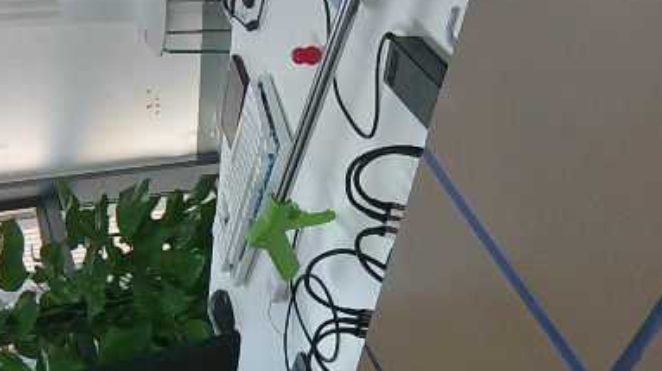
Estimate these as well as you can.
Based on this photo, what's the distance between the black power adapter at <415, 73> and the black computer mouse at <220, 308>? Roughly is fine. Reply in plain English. Straight-line distance, the black power adapter at <415, 73> to the black computer mouse at <220, 308>: 96 cm.
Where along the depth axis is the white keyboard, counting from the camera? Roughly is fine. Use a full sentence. The distance between the camera and the white keyboard comes out to 116 cm.
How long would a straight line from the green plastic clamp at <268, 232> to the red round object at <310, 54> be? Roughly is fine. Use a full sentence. The distance from the green plastic clamp at <268, 232> to the red round object at <310, 54> is 22 cm.
